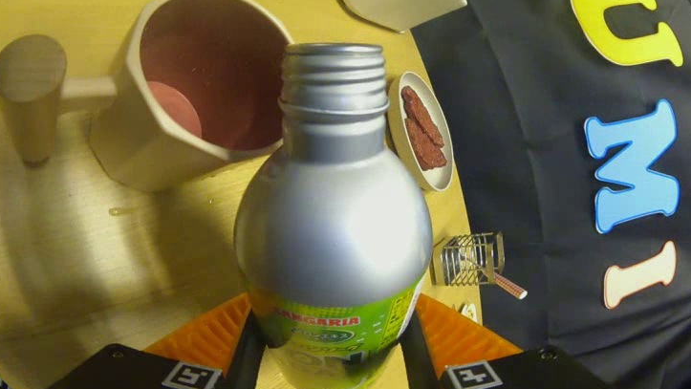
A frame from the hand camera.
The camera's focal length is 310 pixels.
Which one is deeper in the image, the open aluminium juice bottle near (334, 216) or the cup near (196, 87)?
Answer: the cup
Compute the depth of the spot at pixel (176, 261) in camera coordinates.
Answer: approx. 180 millimeters
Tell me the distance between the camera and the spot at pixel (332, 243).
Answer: approx. 76 millimeters
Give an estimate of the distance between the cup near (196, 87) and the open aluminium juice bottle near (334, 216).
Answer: approx. 169 millimeters
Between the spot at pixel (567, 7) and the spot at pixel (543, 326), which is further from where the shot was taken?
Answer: the spot at pixel (543, 326)
